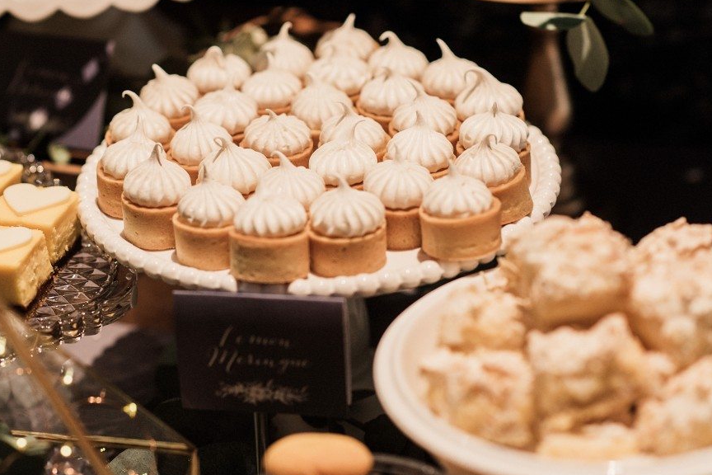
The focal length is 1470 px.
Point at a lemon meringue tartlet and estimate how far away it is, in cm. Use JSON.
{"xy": [153, 201], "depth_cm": 86.0}
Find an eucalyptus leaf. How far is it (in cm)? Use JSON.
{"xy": [588, 54], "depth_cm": 100.5}
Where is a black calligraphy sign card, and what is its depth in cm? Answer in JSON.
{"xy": [262, 352], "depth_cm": 78.6}
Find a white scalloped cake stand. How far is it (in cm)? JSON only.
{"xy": [313, 284], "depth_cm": 82.6}
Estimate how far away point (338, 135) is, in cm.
90.2
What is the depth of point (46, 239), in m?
0.903
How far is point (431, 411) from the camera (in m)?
0.723
